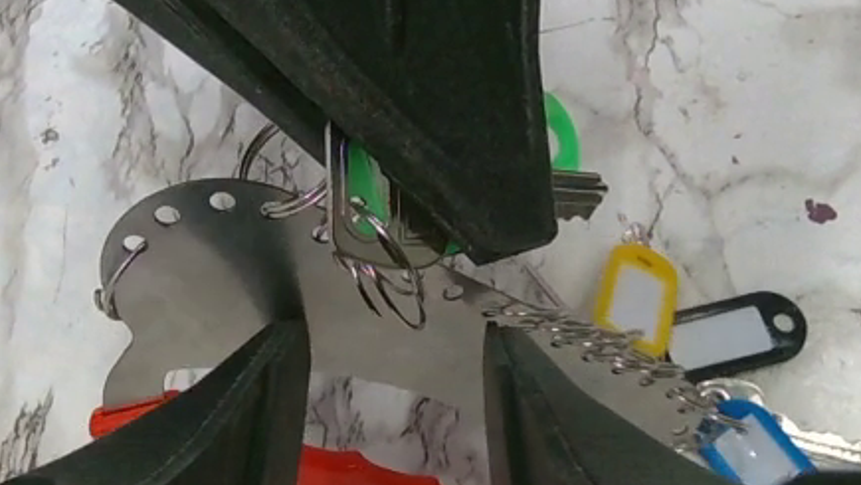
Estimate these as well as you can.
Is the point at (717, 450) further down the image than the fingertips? Yes.
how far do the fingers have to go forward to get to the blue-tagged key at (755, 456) It's 1.0cm.
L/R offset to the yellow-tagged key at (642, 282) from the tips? 6.8cm to the right.
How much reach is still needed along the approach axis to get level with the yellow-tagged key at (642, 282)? 5.6cm from the fingertips.
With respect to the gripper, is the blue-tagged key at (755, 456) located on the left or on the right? Right!
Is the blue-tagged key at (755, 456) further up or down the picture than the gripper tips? In the picture, the blue-tagged key at (755, 456) appears further down.
